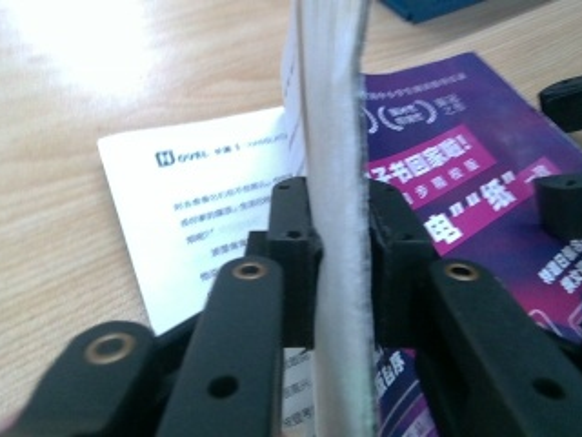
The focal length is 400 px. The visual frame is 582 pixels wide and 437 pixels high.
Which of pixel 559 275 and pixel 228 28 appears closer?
pixel 559 275

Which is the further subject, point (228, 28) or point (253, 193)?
point (228, 28)

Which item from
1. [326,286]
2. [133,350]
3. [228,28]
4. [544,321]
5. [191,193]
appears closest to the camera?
[133,350]

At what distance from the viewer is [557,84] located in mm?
170

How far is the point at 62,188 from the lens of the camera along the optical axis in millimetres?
142

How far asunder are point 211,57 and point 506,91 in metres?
0.140

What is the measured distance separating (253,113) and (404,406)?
125mm

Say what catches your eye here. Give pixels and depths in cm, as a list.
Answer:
- white inner page (195, 195): 14.4 cm

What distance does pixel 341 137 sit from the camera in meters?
0.081

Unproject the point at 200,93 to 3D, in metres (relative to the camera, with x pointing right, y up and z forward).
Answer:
(-0.039, 0.055, 0.174)

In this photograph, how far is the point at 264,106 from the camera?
0.566ft

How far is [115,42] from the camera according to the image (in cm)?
18.9

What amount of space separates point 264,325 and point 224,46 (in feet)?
0.557

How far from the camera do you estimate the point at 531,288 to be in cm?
12.2

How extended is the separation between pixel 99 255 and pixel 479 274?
0.369ft

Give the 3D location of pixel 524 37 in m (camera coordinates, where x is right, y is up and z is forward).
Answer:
(0.138, 0.107, 0.226)

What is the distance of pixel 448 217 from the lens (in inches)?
5.33

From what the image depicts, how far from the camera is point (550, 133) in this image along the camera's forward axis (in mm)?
165
